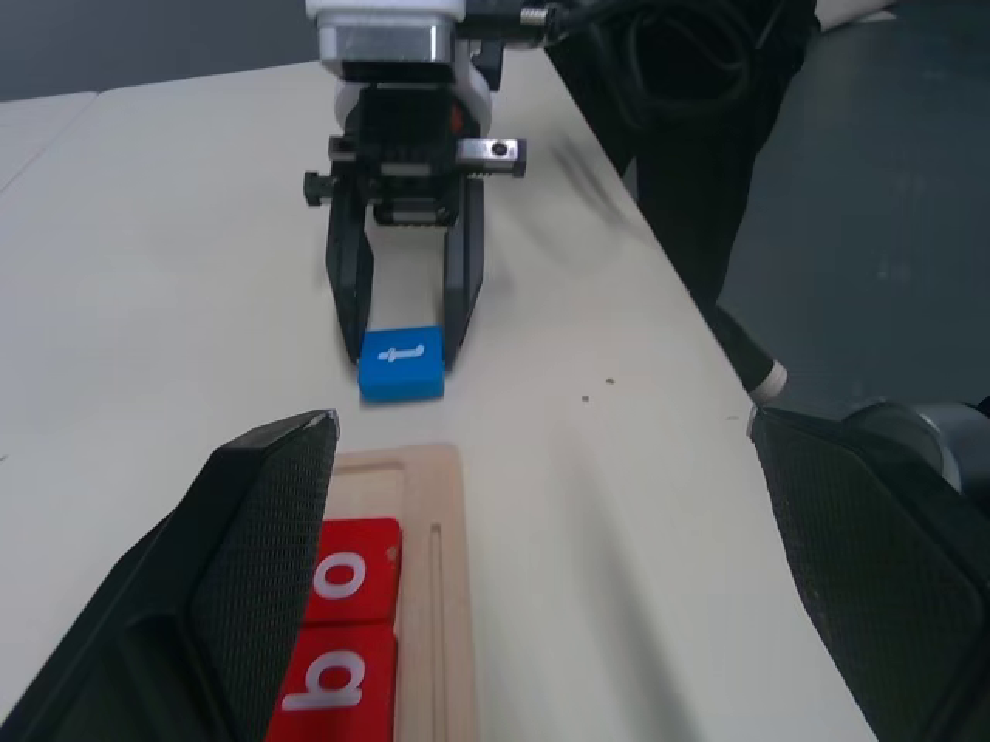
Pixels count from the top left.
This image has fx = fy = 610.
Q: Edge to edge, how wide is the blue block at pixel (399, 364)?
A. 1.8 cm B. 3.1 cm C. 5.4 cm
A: B
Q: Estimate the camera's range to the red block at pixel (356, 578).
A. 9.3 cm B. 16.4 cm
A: B
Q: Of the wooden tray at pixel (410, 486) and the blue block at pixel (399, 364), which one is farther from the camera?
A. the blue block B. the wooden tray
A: A
